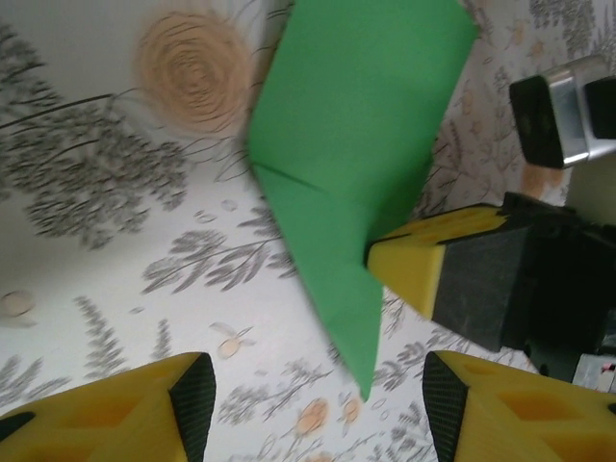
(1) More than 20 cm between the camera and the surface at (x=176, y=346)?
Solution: No.
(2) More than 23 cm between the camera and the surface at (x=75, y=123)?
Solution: No.
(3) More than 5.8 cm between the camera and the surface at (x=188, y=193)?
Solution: Yes.
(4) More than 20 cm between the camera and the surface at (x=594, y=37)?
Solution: Yes.
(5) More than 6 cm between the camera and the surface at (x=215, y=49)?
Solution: Yes.
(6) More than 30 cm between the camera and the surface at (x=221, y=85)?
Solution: No.
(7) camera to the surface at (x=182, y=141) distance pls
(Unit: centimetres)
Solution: 12.9
